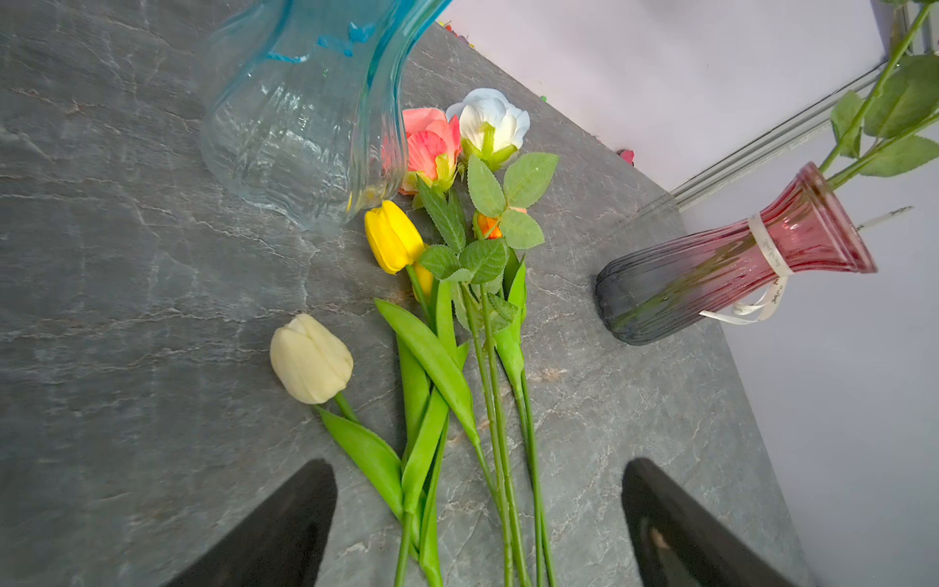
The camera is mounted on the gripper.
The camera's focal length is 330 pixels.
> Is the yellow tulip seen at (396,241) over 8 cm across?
No
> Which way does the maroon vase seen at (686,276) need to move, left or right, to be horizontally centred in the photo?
left
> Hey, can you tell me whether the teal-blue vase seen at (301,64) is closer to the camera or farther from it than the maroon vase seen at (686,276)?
closer
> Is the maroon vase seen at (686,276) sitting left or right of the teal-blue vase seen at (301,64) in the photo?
right
